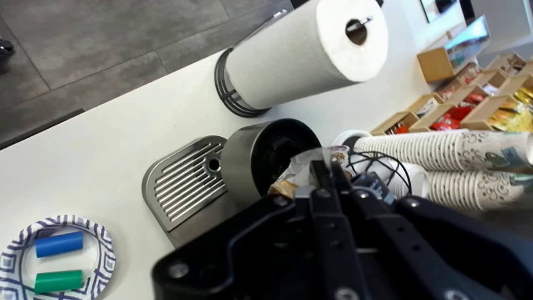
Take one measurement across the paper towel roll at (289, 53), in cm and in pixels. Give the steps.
Physical size ≈ 30.9 cm
Opposite edges: (227, 71), (386, 27)
Apparent size = sqrt((386 - 227)^2 + (71 - 27)^2) = 165 px
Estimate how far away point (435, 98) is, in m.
1.055
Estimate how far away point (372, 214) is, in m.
0.109
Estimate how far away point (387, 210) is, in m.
0.119
